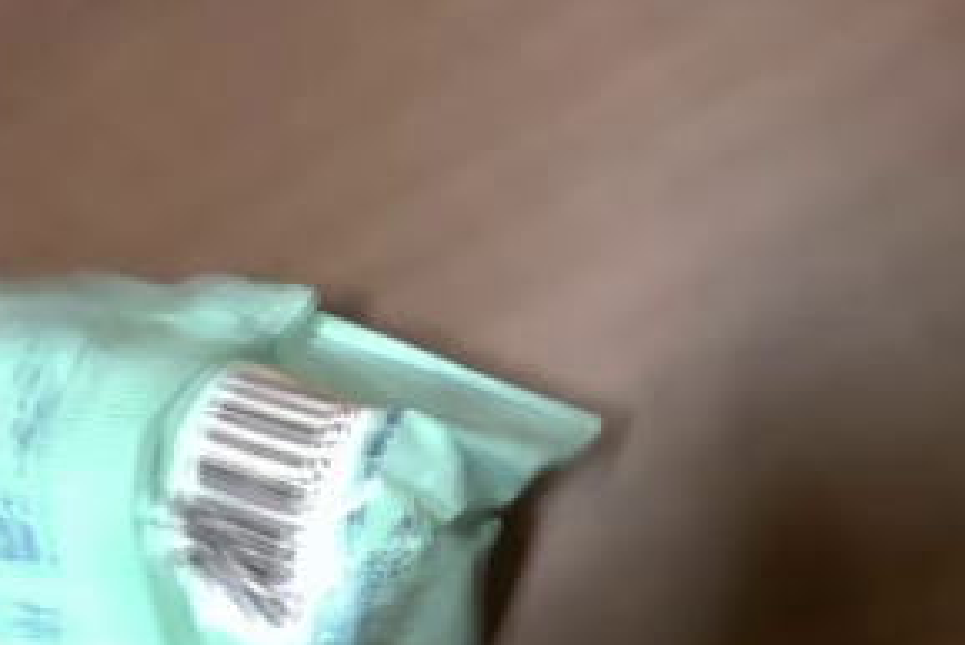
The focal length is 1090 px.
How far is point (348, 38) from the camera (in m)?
0.131
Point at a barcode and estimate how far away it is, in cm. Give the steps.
Pixel: (268, 426)
Edge pixels: (225, 589), (288, 377)
Apparent size = √((288 - 225)² + (589 - 377)²) = 221 px
Physical size ≈ 2.1 cm
Distance from the camera = focal length · physical size / apparent size = 1090 · 2.1 / 221 = 10.4 cm
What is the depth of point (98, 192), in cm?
13.8
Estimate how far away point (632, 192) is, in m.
0.125
